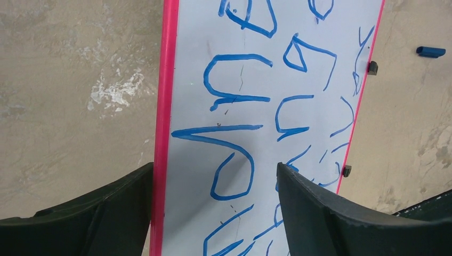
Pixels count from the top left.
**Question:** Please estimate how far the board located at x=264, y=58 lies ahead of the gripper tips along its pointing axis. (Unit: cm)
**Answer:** 6.0 centimeters

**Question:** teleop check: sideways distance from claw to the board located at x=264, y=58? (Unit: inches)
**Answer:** Right by 1.3 inches

